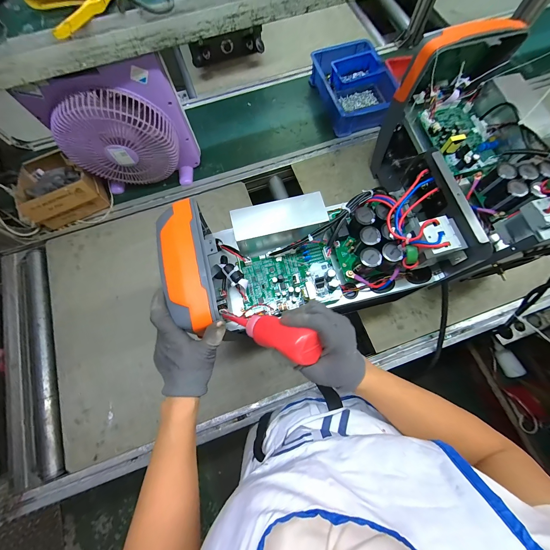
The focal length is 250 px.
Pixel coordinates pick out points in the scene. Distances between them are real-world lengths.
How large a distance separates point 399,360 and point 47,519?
172.5cm

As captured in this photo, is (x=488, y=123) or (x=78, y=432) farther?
(x=78, y=432)

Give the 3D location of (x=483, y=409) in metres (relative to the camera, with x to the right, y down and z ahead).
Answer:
(1.127, 0.726, 1.355)

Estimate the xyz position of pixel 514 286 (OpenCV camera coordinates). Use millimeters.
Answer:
(636, 29, 666)

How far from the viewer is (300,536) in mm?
169

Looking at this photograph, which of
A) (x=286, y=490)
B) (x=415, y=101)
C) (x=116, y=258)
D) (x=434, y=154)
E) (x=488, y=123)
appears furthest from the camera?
(x=116, y=258)

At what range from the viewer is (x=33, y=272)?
71.6 cm

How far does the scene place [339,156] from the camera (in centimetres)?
79.2

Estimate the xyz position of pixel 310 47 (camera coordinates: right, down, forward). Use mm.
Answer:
(144, -916, 1007)

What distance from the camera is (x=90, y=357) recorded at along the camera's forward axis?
621mm

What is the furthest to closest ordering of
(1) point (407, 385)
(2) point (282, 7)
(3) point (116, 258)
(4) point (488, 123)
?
(3) point (116, 258) → (4) point (488, 123) → (2) point (282, 7) → (1) point (407, 385)

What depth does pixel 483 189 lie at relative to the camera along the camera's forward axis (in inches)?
18.46

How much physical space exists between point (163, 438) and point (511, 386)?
124.3 cm

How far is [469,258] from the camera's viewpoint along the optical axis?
1.273ft

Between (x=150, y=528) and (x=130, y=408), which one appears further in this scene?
(x=130, y=408)

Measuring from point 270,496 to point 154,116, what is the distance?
70.7cm

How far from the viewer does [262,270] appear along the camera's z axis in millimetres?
448

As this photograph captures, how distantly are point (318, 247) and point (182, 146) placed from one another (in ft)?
1.62

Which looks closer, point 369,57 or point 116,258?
point 116,258

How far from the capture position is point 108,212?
0.74m

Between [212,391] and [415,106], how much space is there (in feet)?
2.68

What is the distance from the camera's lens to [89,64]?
1.440ft

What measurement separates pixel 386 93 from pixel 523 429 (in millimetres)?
1295
